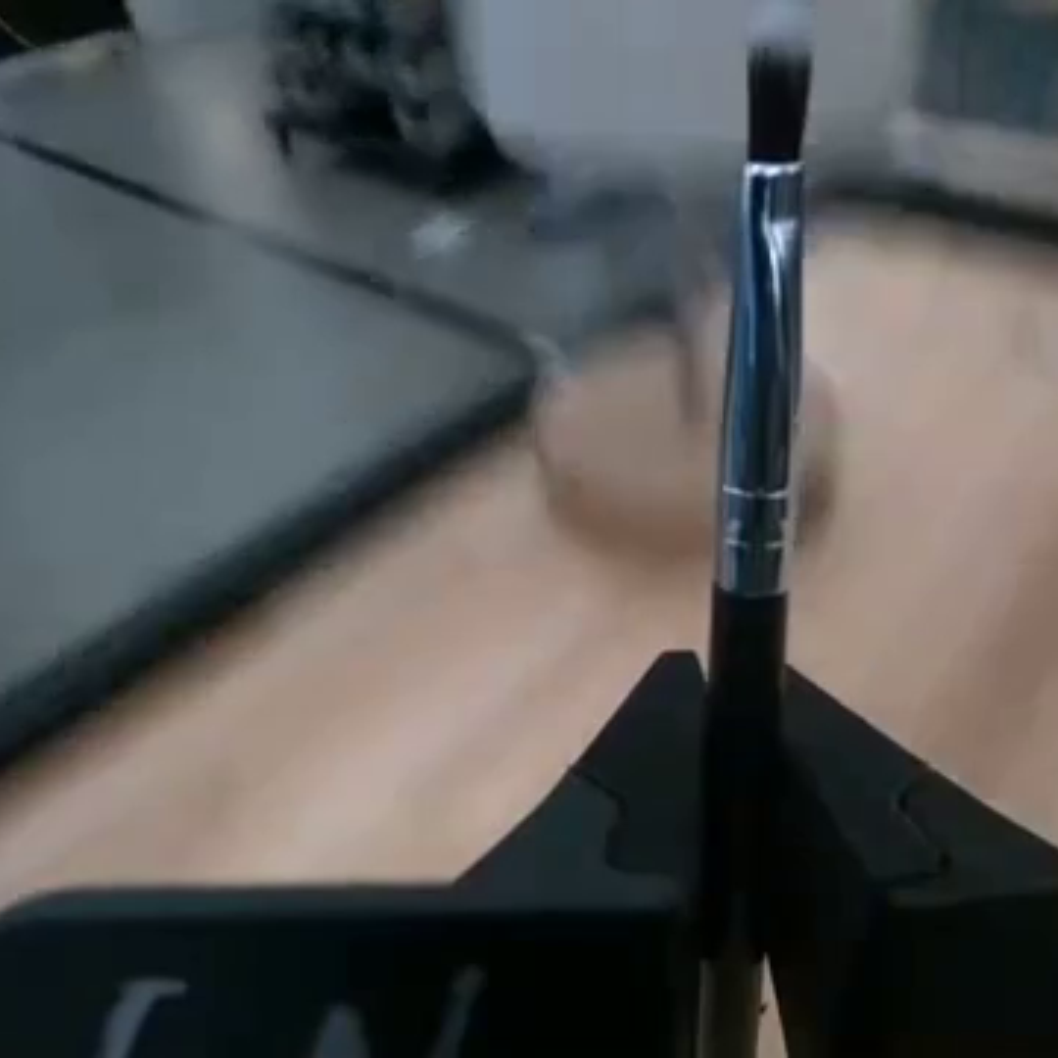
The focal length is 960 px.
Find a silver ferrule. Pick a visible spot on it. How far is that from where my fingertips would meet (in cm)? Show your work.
Where the fingertips would meet: pixel (725, 703), depth ≈ 11.0 cm
Silver ferrule: pixel (762, 348), depth ≈ 7.9 cm
Ahead = object depth − fingertip depth = 7.9 − 11.0 = -3.1 cm
Right of the fingertips ≈ 0.0 cm
Down from the fingertips ≈ -3.5 cm
Total distance = √(ahead² + right² + down²) = √((-3.1)² + 0.0² + (-3.5)²) = 4.7 cm
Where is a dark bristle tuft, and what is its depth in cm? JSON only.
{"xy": [777, 136], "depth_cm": 7.9}
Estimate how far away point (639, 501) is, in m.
0.391
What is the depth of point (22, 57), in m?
3.750
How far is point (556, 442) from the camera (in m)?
0.418
